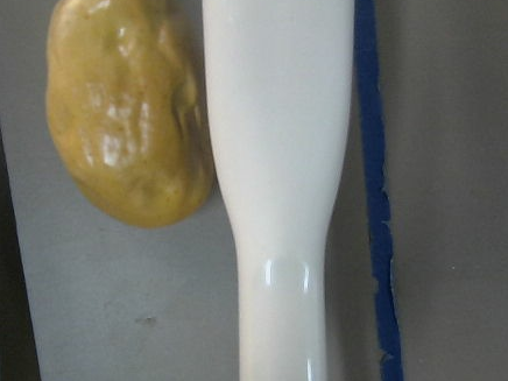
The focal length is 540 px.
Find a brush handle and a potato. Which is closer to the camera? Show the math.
Brush handle: pixel (277, 37), depth ~ 14.6 cm
Potato: pixel (125, 110), depth ~ 18.0 cm
Depths: 14.6 < 18.0
Answer: brush handle
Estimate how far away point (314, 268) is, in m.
0.150
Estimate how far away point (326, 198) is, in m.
0.154
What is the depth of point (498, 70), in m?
0.224
